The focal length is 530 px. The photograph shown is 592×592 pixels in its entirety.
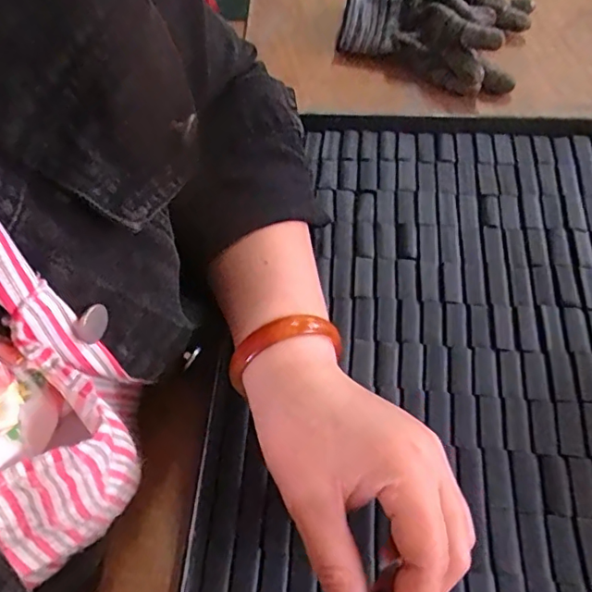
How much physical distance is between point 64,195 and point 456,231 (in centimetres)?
27.8

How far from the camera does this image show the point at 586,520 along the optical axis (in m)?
0.293

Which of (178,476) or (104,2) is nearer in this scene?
(104,2)

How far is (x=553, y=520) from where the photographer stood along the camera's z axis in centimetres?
29.4

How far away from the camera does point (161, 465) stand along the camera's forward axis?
0.338m

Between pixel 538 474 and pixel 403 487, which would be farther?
pixel 538 474

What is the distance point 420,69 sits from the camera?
0.489 metres

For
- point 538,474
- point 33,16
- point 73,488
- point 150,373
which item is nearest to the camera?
point 33,16

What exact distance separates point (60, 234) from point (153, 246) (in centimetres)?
4.8

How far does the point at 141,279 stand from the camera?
237mm

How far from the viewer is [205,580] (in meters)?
0.286

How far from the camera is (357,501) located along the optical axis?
0.739 feet

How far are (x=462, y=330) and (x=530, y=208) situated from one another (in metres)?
0.118

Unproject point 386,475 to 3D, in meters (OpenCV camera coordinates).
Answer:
(0.036, 0.073, 0.218)

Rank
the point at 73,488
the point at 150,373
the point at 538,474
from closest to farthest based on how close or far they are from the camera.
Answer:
the point at 73,488 < the point at 150,373 < the point at 538,474

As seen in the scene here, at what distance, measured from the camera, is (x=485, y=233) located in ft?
1.261

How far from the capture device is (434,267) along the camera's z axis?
1.226 ft

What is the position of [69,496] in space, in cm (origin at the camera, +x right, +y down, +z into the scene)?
(-8.7, 7.7, 20.4)

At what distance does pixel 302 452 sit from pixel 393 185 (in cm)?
24.6

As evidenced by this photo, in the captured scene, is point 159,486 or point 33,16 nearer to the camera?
point 33,16

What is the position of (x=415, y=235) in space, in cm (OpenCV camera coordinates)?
(8.7, -4.4, 38.7)

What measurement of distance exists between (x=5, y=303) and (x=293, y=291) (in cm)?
14.0

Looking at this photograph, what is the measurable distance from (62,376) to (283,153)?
0.619 feet
